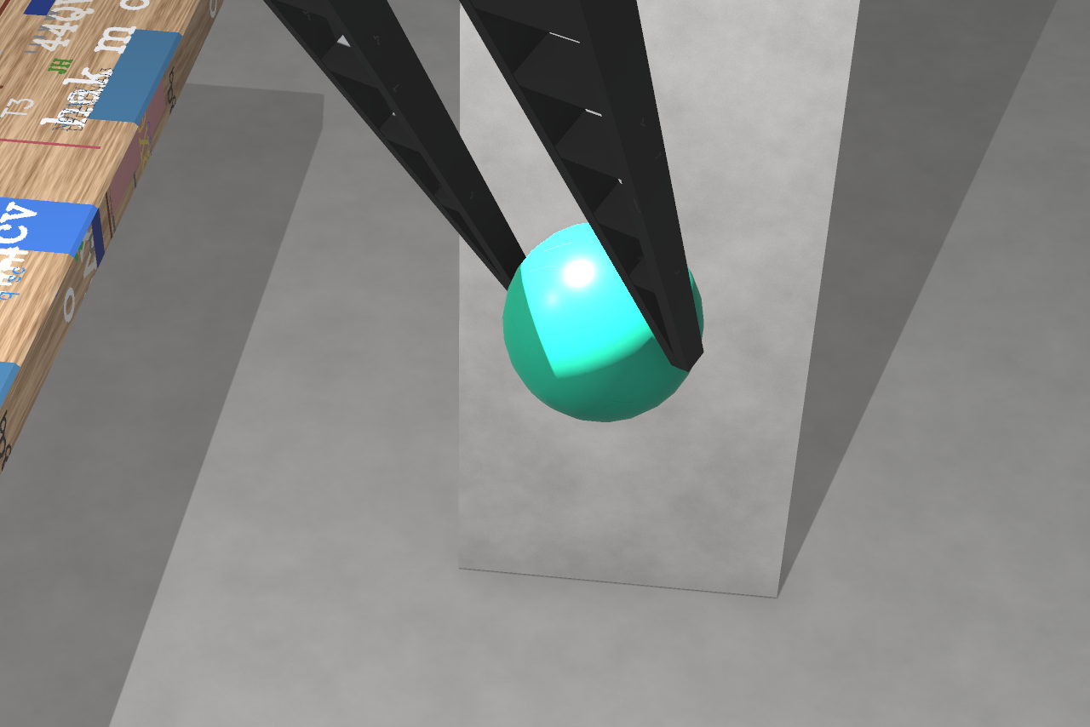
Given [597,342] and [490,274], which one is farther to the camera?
[490,274]

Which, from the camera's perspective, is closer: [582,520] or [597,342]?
[597,342]

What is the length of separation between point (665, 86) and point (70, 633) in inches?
24.72

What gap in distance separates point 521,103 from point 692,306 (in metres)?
0.06

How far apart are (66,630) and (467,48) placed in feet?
1.86

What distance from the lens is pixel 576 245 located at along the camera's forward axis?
393mm

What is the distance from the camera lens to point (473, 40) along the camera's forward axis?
1.32 metres

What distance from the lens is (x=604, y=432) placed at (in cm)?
151.6

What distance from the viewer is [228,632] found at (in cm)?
156.1

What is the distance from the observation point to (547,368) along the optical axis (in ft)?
1.28

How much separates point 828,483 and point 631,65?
1428mm

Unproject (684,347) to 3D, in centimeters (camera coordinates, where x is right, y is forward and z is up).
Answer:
(2.6, 38.2, 0.3)

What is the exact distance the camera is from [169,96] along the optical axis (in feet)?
3.42

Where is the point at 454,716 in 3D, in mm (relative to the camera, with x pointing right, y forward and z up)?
(-67, 1502, -259)

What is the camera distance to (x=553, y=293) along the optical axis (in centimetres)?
38.9

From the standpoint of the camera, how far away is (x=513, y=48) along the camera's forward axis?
325mm

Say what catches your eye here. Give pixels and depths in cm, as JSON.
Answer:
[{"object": "ball", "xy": [585, 333], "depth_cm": 38.6}]

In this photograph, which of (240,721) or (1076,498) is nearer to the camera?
(240,721)
